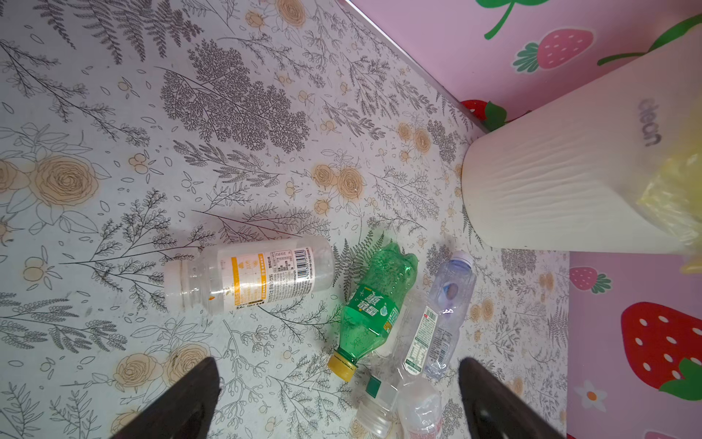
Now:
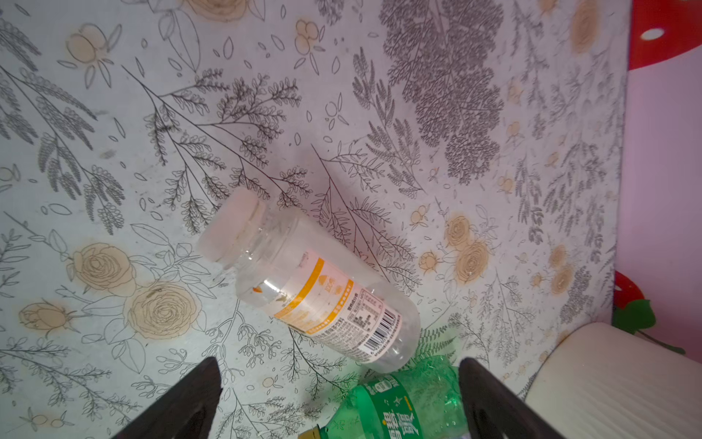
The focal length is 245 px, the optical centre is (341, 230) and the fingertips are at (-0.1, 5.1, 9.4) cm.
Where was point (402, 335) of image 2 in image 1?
[318, 255]
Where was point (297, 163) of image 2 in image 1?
[193, 226]
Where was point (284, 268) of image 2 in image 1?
[215, 276]
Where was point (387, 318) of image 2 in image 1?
[299, 254]
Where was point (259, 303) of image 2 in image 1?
[221, 305]
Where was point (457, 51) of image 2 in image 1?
[229, 91]
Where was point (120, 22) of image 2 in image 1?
[41, 244]
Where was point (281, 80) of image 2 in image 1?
[146, 195]
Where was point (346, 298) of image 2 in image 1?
[263, 263]
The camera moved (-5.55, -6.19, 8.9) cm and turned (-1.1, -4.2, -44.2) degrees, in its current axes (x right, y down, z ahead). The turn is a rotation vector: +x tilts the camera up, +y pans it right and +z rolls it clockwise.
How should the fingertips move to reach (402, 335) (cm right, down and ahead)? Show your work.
In image 1: (318, 255)
Lens distortion: small
With the camera's turn undone = (318, 255) rotated by (1.1, 4.2, 44.2) degrees = (325, 234)
Disparity in y = 234 − 335 = -101 px
Pixels from centre = 234 − 230 = 4 px
Depth = (focal length × move down − pixels from centre × move ahead) ÷ disparity = (245 × (-6.19) − 4 × 8.9) ÷ (-101) = (-1516.55 − 35.6) ÷ (-101) = -1552.15 ÷ (-101) = 15.4 cm
Right of the camera ≈ 3.8 cm
Down from the camera ≈ 6.1 cm
Offset = (right, down, depth) − fingertips = (3.8, 6.1, 15.4) − (-0.1, 5.1, 9.4) = (3.9, 1.0, 6.0) cm
Is that point where the fingertips would close? no
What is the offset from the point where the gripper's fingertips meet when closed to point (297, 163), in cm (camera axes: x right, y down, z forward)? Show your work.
In image 1: (193, 226)
Lens distortion: small
With the camera's turn undone = (193, 226) rotated by (1.1, 4.2, 44.2) degrees = (259, 130)
Disparity in x = 259 − 297 = -38 px
Pixels from centre = 259 − 341 = -82 px
Depth = (focal length × move right − pixels from centre × move ahead) ÷ disparity = (245 × (-5.55) − (-82) × 8.9) ÷ (-38) = (-1359.75 − (-729.8)) ÷ (-38) = -629.95 ÷ (-38) = 16.6 cm
Right of the camera ≈ -2.9 cm
Down from the camera ≈ -4.2 cm
Offset = (right, down, depth) − fingertips = (-2.9, -4.2, 16.6) − (-0.1, 5.1, 9.4) = (-2.8, -9.3, 7.2) cm
Is that point where the fingertips would close? no
